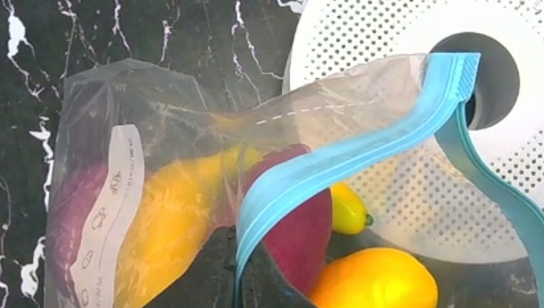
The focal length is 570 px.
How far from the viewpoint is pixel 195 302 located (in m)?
0.093

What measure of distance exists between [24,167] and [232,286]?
0.976 ft

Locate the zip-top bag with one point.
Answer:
(131, 160)

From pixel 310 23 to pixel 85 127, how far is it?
157 mm

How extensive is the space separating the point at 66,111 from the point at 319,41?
17.0 centimetres

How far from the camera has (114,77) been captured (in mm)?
370

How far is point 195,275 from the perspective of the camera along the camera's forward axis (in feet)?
0.352

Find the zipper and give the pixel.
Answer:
(358,144)

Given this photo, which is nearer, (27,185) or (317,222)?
(317,222)

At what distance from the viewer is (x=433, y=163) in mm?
308

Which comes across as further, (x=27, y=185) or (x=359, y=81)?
(x=27, y=185)

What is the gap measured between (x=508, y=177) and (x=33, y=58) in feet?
0.987

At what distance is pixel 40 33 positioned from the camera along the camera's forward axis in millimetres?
375

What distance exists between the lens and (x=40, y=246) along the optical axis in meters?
0.360

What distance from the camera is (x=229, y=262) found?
0.117 m

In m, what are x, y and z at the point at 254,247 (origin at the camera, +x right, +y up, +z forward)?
(-0.004, -0.020, 0.122)

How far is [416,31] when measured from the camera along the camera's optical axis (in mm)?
319

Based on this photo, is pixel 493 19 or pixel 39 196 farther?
pixel 39 196

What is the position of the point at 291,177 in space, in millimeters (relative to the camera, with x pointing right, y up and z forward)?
(4, -5, 129)
